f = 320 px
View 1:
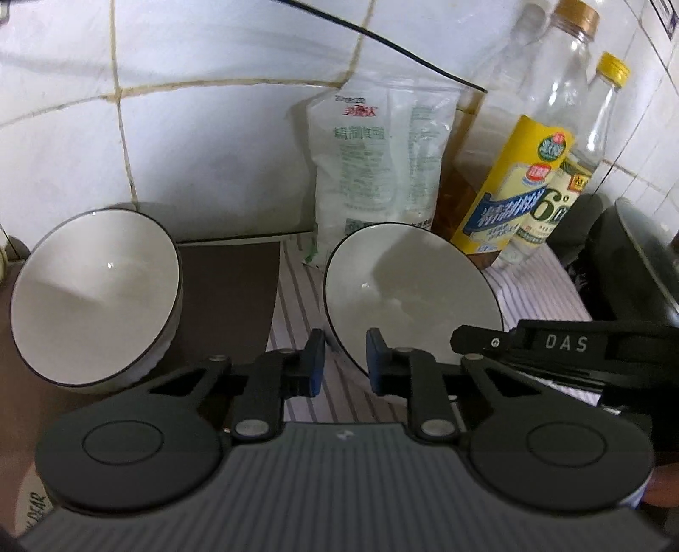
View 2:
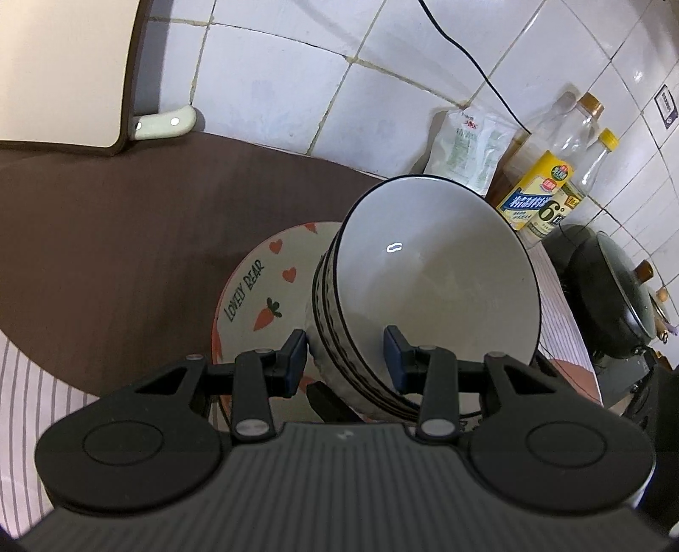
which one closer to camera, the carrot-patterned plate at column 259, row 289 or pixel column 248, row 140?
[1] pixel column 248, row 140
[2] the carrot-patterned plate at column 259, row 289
2
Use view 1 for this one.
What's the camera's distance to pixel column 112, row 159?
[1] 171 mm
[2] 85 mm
1
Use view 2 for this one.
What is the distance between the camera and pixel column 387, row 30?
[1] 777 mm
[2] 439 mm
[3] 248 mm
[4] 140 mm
3
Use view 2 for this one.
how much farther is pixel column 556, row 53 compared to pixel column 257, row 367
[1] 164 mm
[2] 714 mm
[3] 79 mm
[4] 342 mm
1
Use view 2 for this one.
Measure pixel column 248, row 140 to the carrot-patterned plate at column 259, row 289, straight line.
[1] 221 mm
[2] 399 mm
1
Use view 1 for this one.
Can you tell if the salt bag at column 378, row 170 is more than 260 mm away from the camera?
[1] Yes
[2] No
2
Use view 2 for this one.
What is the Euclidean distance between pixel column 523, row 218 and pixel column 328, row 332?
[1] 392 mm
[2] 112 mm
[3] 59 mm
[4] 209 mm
1
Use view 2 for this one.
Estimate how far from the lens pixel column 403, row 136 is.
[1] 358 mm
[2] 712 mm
1
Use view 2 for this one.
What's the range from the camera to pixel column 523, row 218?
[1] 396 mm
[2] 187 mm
1
